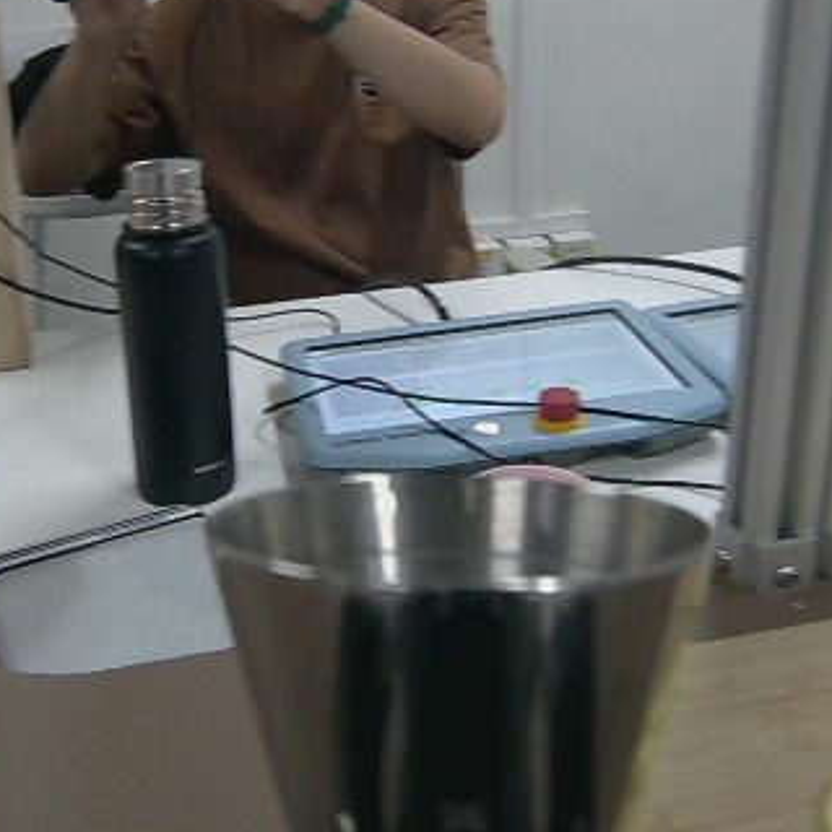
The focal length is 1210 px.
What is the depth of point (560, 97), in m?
2.500
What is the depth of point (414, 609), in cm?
16.0
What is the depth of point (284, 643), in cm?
17.3
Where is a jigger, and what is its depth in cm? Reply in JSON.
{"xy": [458, 643], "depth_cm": 16.0}
